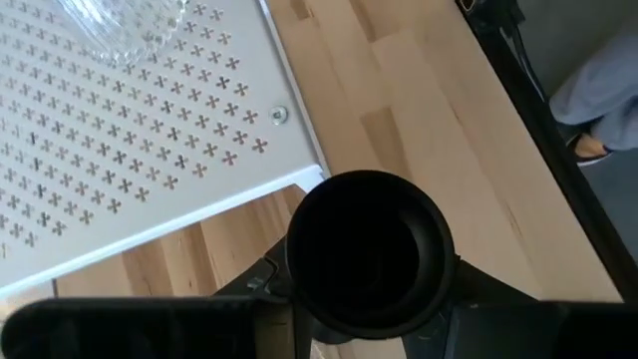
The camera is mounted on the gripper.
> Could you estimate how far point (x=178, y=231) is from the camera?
I'd estimate 12.5 in.
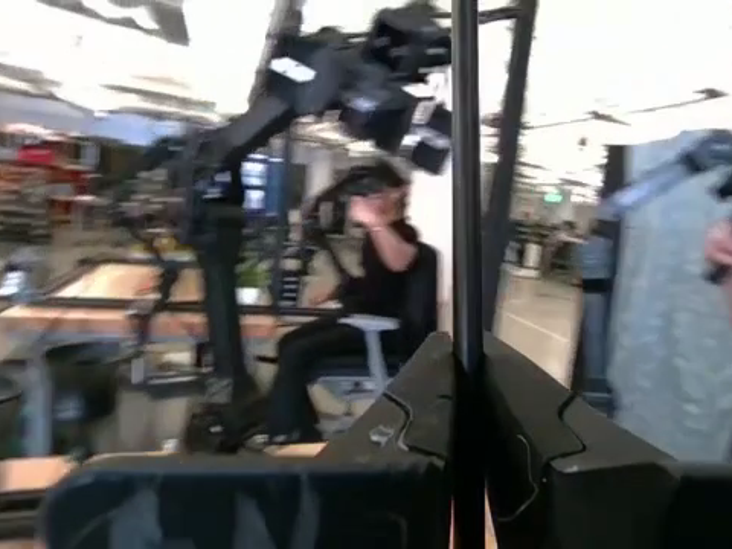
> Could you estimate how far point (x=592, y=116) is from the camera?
I'd estimate 154.2 in.
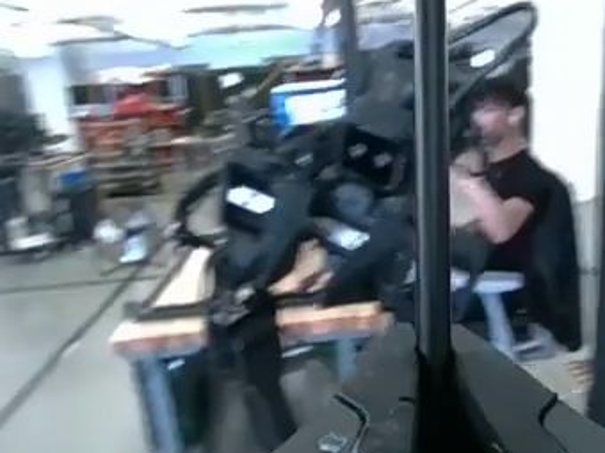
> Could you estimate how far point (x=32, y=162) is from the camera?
I'd estimate 197.9 in.
